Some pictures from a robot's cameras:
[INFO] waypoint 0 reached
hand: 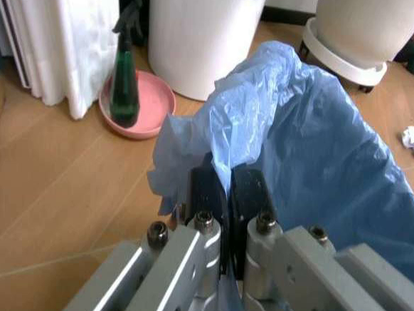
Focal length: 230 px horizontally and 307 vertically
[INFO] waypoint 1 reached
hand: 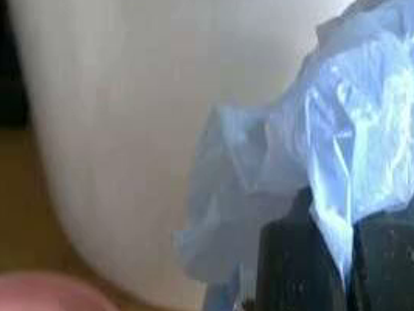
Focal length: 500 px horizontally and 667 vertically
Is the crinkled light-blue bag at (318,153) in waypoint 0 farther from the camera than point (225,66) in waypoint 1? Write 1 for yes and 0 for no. 0
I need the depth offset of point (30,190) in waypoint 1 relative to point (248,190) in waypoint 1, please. 0.431m
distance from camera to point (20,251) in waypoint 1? 0.521m
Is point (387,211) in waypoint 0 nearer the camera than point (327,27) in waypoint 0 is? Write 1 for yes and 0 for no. 1
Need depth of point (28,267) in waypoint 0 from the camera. 0.389m
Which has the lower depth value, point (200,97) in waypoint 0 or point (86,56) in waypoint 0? Point (86,56) in waypoint 0
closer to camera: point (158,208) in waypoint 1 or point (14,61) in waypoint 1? Point (158,208) in waypoint 1
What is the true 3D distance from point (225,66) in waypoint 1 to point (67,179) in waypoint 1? 0.204m
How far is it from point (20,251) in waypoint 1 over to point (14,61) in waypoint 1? 0.182m
